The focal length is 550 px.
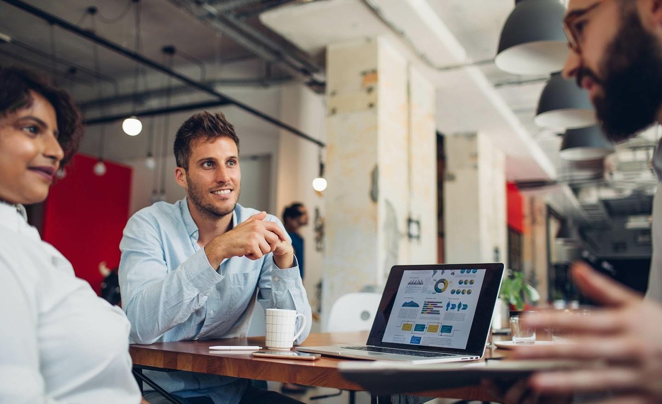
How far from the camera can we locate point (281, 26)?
15.9 feet

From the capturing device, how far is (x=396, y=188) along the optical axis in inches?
205

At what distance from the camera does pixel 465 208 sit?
8.00 meters

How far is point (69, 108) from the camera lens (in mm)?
1069

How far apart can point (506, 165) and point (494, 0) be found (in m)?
5.57

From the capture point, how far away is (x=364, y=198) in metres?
4.88

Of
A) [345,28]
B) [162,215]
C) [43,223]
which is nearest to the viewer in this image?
[162,215]

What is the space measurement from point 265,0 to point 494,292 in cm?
402

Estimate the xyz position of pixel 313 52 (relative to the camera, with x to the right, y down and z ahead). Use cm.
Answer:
(-17, -146, 539)

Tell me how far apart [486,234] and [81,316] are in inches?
300

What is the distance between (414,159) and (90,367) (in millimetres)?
5013

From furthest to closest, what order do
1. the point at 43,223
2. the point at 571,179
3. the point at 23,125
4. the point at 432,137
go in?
the point at 571,179
the point at 43,223
the point at 432,137
the point at 23,125

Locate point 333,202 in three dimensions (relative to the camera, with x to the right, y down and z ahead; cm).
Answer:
(3, 1, 503)

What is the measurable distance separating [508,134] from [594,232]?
1591 centimetres

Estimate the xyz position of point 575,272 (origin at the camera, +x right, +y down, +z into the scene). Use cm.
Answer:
(28, 8, 63)

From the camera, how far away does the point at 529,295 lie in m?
2.48

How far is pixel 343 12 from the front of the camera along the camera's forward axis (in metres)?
4.57

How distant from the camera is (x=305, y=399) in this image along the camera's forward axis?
4438 mm

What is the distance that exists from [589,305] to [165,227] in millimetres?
10851

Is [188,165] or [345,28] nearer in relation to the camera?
[188,165]

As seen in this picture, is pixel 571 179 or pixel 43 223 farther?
pixel 571 179

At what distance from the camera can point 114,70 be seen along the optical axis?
855 centimetres

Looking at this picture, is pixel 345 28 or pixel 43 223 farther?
pixel 43 223
